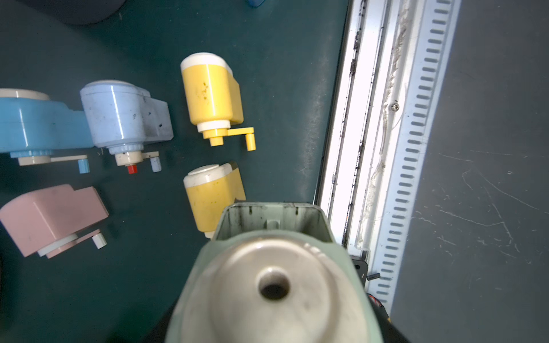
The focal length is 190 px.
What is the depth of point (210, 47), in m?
0.26
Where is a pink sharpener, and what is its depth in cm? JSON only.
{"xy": [51, 217], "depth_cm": 22.8}
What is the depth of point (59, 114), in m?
0.24
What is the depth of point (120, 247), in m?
0.30
